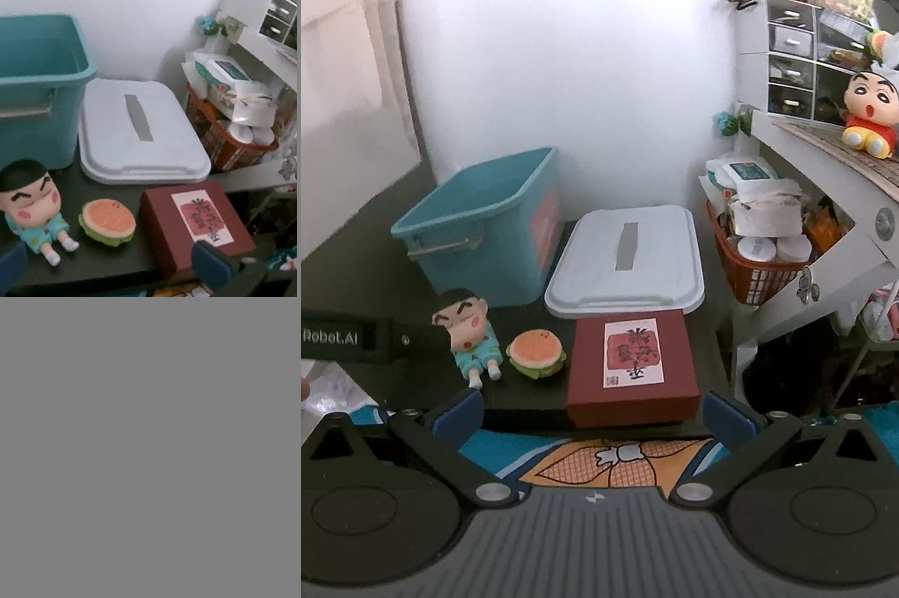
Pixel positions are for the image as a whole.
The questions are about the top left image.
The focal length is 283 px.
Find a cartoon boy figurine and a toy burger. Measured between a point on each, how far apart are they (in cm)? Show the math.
Cartoon boy figurine: pixel (34, 209), depth ~ 26.8 cm
Toy burger: pixel (106, 223), depth ~ 30.9 cm
Offset in the image plane ~ 7.3 cm
Depth offset = 30.9 - 26.8 = 4.1 cm
Distance = sqrt(offset in the image plane**2 + depth offset**2) = sqrt(7.3**2 + 4.1**2) = 8.4 cm
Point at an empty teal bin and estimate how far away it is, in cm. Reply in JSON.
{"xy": [10, 87], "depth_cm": 26.2}
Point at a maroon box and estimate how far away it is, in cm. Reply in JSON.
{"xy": [194, 224], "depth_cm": 30.5}
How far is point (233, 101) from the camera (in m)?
0.425
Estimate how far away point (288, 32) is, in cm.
42.5
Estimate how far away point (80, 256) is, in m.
0.307
